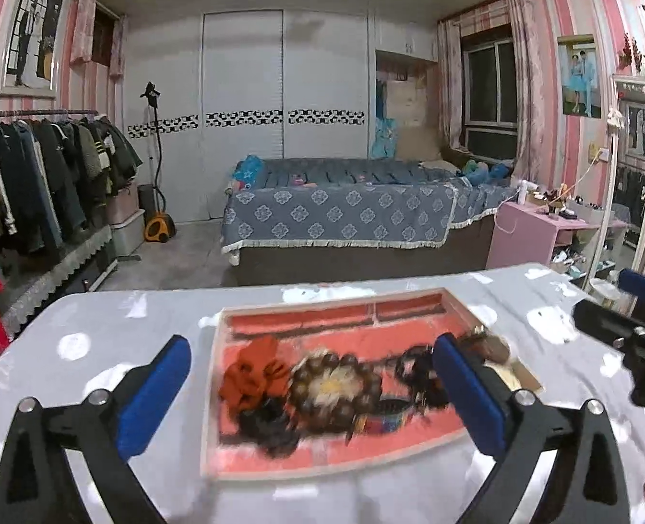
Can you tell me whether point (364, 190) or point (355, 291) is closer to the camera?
Point (355, 291)
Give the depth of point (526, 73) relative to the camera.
5.4 ft
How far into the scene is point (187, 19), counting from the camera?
7.4 ft
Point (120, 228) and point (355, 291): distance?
8.4 ft
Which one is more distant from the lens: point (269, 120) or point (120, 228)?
Point (269, 120)
